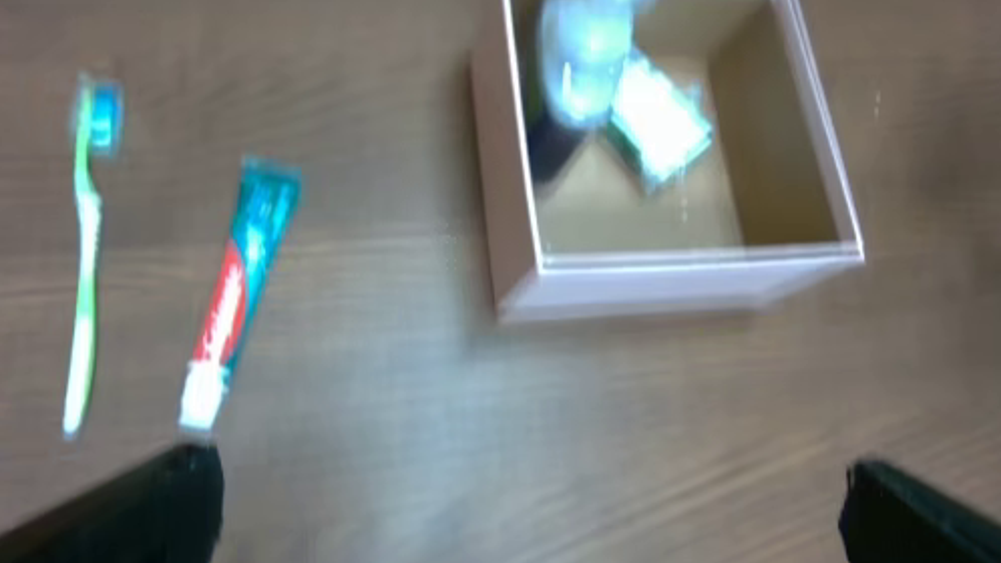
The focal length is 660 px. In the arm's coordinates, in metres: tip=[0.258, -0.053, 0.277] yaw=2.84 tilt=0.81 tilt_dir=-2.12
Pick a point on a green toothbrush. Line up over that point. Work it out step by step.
Green toothbrush: at (95, 113)
Going straight down, the gripper lands at: (394, 470)
Offset right in the picture: about -0.182 m
Offset up in the picture: about 0.192 m
Picture right, in the arm's axes = (cos(yaw), sin(yaw)) = (cos(2.84), sin(2.84)) = (-0.955, 0.297)
Picture up, in the arm's axes = (-sin(yaw), cos(yaw)) = (-0.297, -0.955)
Move = offset right * picture right + offset up * picture up = -0.182 * (-0.955, 0.297) + 0.192 * (-0.297, -0.955) = (0.117, -0.237) m
New position = tip + move = (0.258, -0.053) + (0.117, -0.237) = (0.375, -0.290) m
Distance to move = sqrt(0.117^2 + (-0.237)^2) = 0.264 m
Lined up before moving (within 0.02 m)? 0.264 >= 0.02, so no
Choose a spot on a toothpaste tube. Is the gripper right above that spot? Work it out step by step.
Toothpaste tube: at (270, 183)
Going straight down, the gripper lands at: (394, 470)
Offset right in the picture: about -0.083 m
Offset up in the picture: about 0.160 m
Picture right, in the arm's axes = (cos(yaw), sin(yaw)) = (cos(2.84), sin(2.84)) = (-0.955, 0.297)
Picture up, in the arm's axes = (-sin(yaw), cos(yaw)) = (-0.297, -0.955)
Move = offset right * picture right + offset up * picture up = -0.083 * (-0.955, 0.297) + 0.160 * (-0.297, -0.955) = (0.032, -0.177) m
New position = tip + move = (0.258, -0.053) + (0.032, -0.177) = (0.290, -0.230) m
Distance to move = sqrt(0.032^2 + (-0.177)^2) = 0.180 m
Lined up (within 0.02 m)? 0.180 >= 0.02, so no
